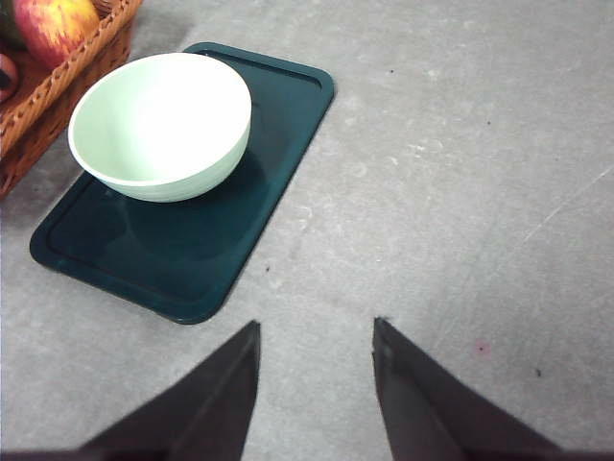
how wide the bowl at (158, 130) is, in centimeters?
Roughly 12.4 cm
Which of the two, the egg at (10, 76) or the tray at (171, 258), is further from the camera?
The egg
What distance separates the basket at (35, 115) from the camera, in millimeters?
Roughly 332 mm
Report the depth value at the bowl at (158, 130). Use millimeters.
Roughly 358 mm
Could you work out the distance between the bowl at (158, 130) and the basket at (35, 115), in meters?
Roughly 0.089 m
